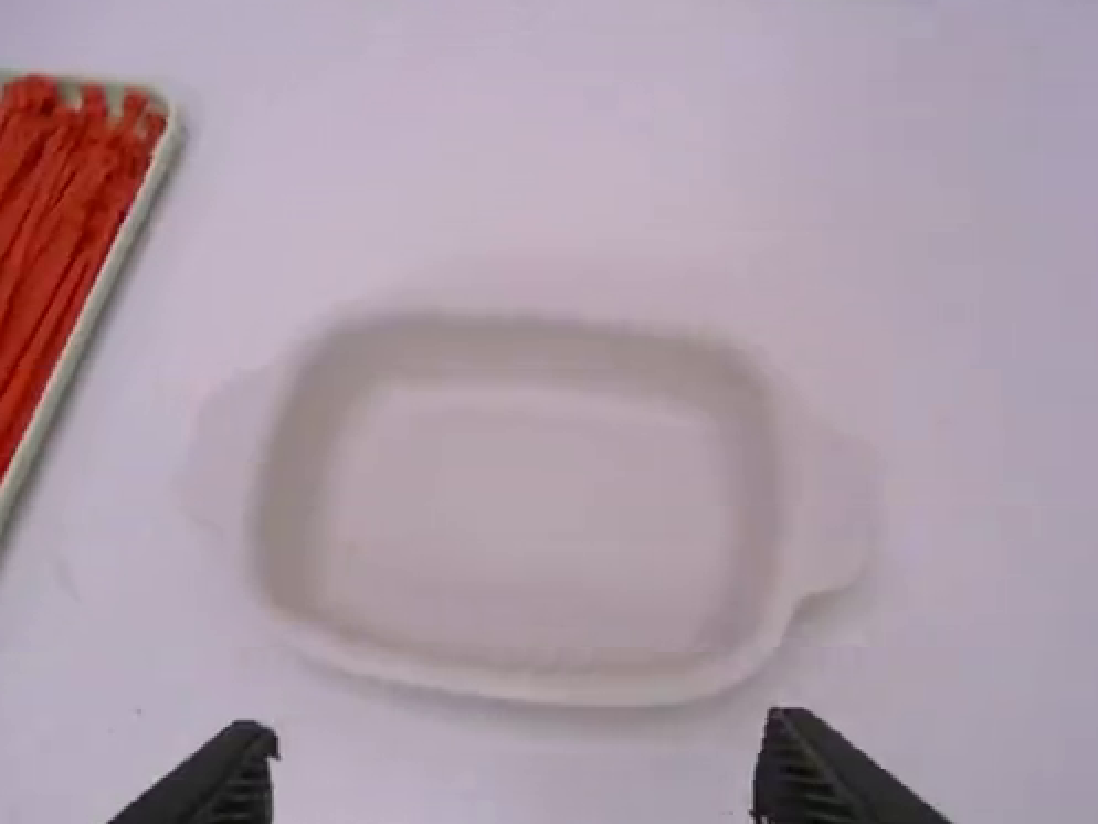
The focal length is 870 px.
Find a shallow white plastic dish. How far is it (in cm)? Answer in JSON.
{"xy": [535, 511], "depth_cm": 33.5}
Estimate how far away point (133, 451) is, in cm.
35.9
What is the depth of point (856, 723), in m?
0.296
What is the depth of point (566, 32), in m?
0.449
